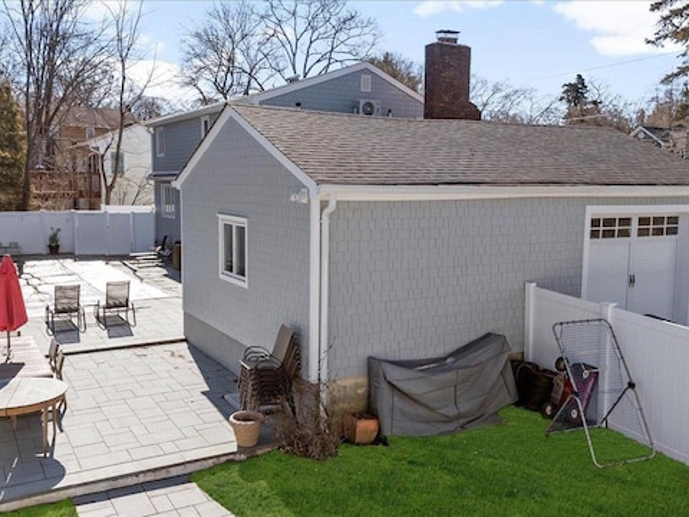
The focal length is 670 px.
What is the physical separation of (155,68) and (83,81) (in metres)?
4.01

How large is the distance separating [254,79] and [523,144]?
2946 centimetres

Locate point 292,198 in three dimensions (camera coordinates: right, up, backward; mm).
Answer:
(-663, 755, -8498)

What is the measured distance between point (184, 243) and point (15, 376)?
5.21 metres

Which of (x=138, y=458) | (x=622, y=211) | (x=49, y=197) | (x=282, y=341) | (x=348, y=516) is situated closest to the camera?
(x=348, y=516)

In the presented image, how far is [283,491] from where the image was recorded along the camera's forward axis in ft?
22.6

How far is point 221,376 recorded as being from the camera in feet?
35.3

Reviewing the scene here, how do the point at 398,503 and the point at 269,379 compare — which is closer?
the point at 398,503

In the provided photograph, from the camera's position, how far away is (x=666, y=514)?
6.47 meters

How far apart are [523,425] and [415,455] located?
1777 mm

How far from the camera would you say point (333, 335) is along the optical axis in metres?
8.46

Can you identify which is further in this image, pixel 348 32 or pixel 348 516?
pixel 348 32

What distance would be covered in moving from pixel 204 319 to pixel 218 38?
31.3 metres

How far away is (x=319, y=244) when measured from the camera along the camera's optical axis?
8.27 m

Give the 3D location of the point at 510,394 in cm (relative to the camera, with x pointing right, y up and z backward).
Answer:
(233, -190, -938)

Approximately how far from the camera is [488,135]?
12500 millimetres

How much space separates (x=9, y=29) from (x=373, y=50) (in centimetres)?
1993

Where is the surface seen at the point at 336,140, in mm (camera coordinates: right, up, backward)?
(-119, 1796, -10165)

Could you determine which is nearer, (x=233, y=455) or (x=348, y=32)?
(x=233, y=455)

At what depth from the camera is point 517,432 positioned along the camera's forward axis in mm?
8466

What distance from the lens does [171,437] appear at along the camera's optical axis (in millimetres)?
8191

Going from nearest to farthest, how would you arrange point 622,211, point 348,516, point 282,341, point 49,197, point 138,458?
point 348,516 < point 138,458 < point 282,341 < point 622,211 < point 49,197

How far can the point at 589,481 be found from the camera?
713cm
